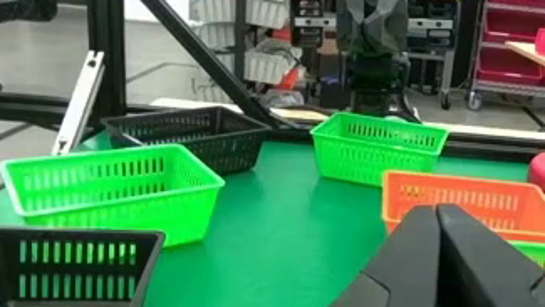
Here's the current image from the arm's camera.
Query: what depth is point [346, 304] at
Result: Depth: 0.065m.
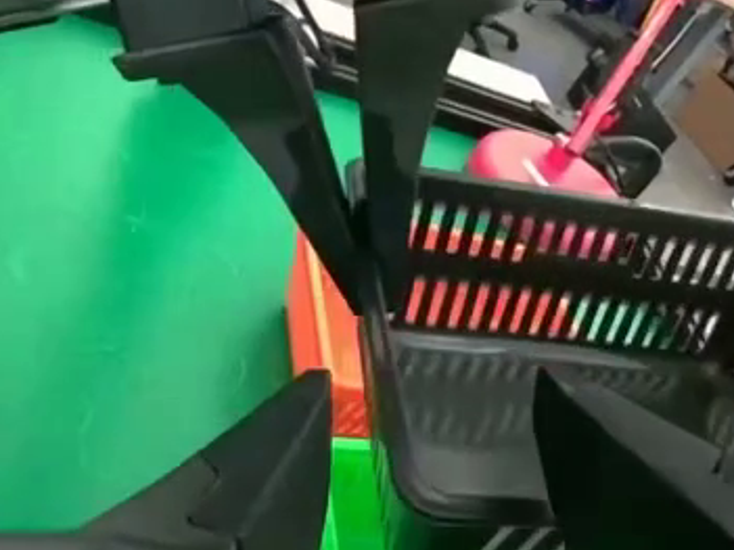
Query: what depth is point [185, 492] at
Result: Depth: 0.065m.
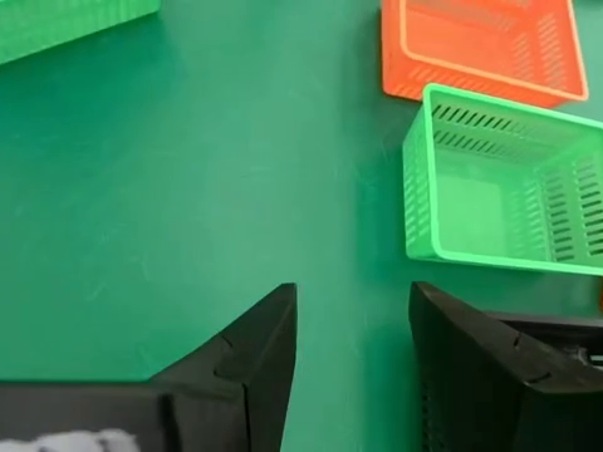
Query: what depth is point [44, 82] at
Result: Depth: 0.249m.
